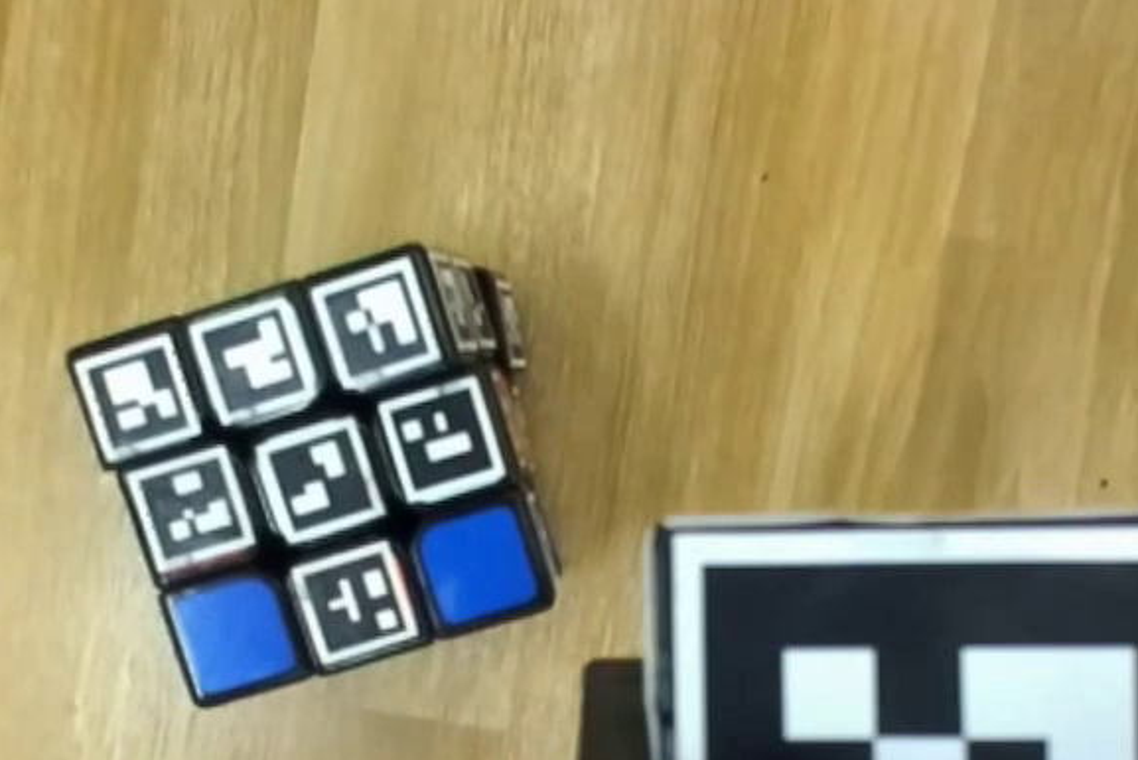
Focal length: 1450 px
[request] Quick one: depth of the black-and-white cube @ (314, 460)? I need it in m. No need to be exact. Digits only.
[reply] 0.21
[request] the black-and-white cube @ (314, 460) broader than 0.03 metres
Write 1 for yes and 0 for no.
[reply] 0
